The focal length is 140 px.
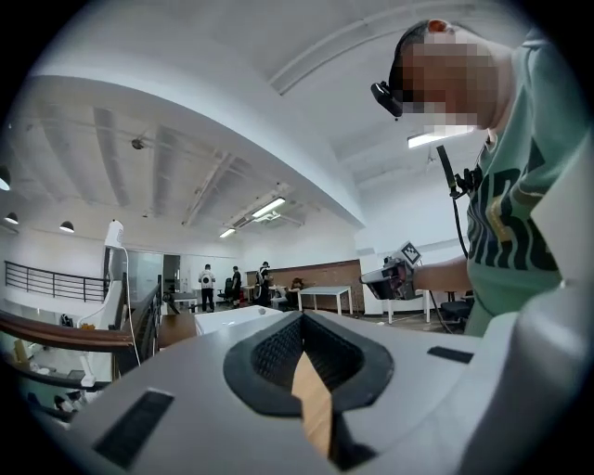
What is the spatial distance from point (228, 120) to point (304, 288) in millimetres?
4293

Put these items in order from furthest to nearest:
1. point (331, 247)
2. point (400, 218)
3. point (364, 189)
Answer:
point (331, 247)
point (364, 189)
point (400, 218)

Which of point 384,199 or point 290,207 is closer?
point 384,199

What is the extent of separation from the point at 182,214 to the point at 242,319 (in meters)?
5.635

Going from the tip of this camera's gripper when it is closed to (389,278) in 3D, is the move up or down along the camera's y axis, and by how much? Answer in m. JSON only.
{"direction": "down", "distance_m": 0.051}

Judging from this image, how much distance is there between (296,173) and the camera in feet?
4.088

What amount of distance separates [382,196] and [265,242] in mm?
4319

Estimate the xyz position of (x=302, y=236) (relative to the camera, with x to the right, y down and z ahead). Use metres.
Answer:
(0.119, -0.116, 4.473)

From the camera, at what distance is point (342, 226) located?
3.680m

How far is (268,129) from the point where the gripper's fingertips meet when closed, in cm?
144.1

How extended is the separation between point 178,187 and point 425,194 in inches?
238.34

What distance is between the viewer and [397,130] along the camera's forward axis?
5.820ft

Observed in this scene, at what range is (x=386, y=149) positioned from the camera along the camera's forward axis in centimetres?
214.3

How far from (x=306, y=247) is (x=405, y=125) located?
3.800m

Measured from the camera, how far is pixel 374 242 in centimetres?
297.9

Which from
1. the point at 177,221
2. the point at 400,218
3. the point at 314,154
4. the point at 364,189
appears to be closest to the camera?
the point at 314,154

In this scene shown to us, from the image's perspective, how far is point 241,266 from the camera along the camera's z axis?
6.345m

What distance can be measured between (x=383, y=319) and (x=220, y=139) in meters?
3.749

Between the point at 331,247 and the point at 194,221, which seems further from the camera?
the point at 194,221

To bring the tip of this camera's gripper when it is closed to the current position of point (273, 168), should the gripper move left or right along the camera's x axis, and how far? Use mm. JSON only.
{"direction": "left", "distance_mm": 229}

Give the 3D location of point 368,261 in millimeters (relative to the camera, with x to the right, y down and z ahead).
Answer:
(1622, 501, 3052)

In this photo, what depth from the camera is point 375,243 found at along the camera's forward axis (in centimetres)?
299.4

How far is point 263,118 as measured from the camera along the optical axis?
40.92 inches

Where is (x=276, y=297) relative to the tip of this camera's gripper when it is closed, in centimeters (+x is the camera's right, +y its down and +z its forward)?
(-69.5, 172.8, 400.2)

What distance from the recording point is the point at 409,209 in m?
2.575

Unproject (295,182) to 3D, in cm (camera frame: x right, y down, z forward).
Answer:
(-2.9, -59.5, 138.5)

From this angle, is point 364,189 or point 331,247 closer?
point 364,189
